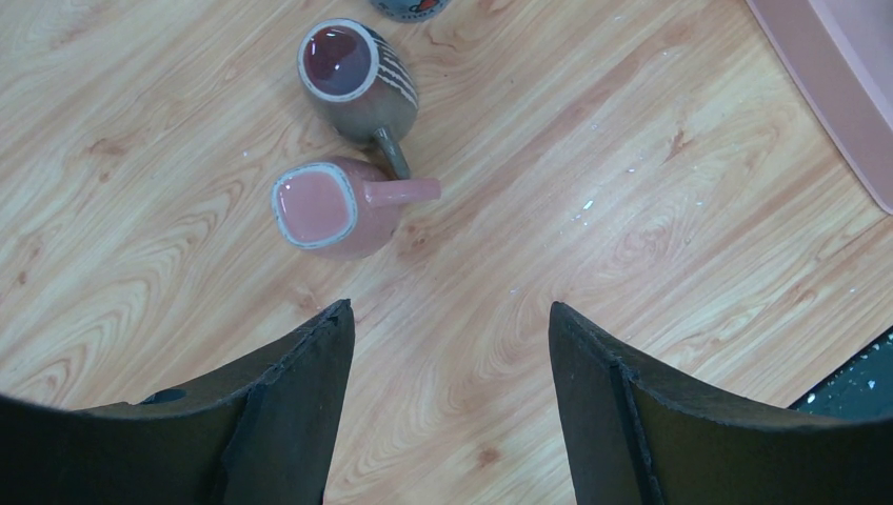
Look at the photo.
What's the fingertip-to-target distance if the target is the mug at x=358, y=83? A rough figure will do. About 14 centimeters from the mug at x=358, y=83.
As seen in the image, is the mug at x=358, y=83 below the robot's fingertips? No.
